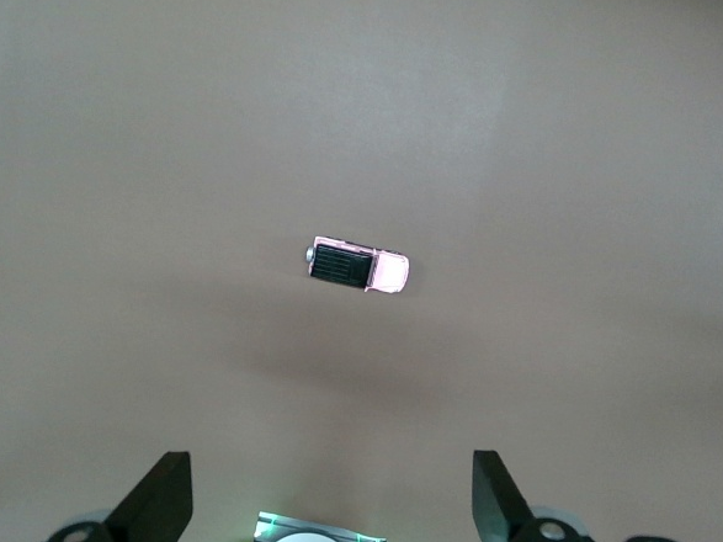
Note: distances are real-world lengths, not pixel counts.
The distance from the point at (431, 339) to the point at (428, 308) is four centimetres.
The point at (334, 234) has a depth from the camera of sixty-three centimetres.
Relative to the camera, the point at (452, 307) sits at a depth of sixty-five centimetres.
